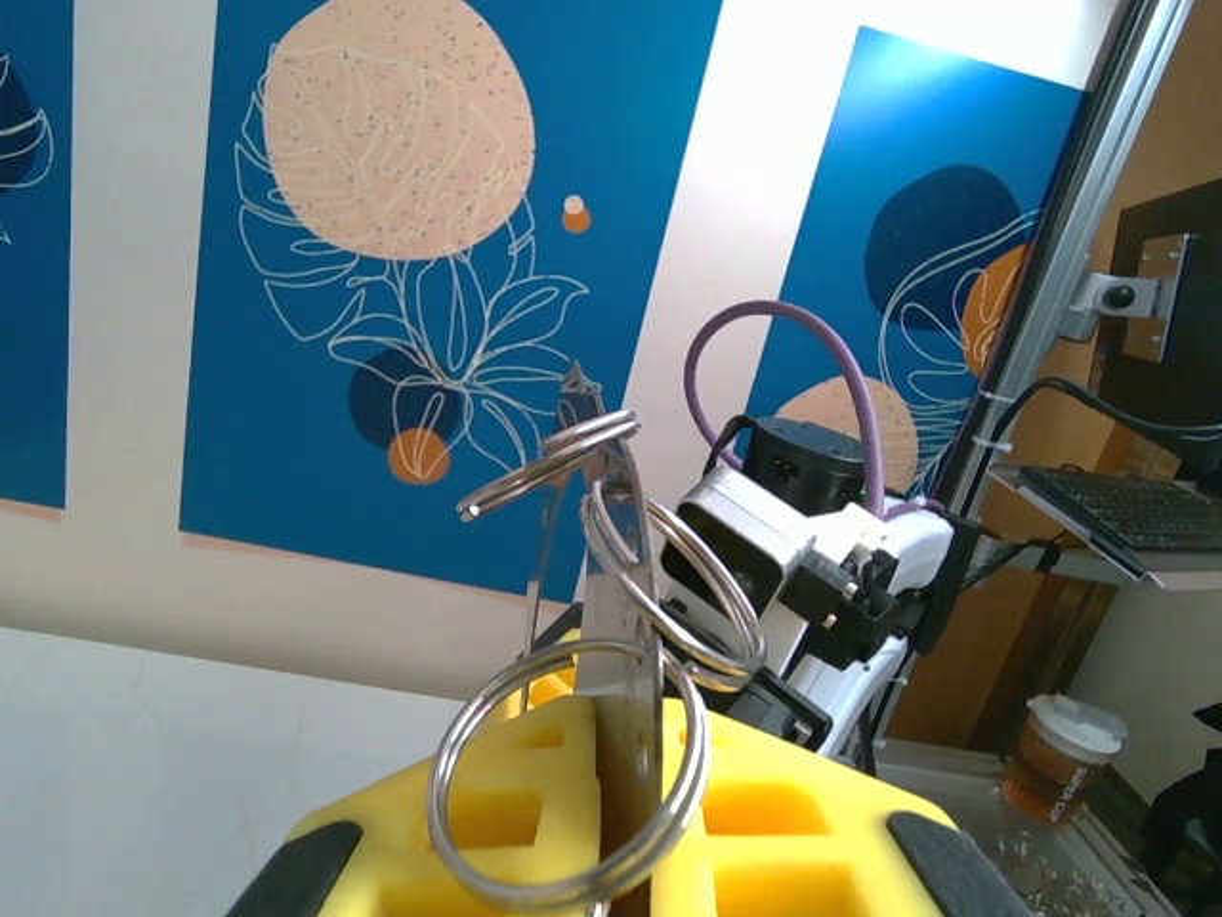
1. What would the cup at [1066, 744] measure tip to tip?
14.5 centimetres end to end.
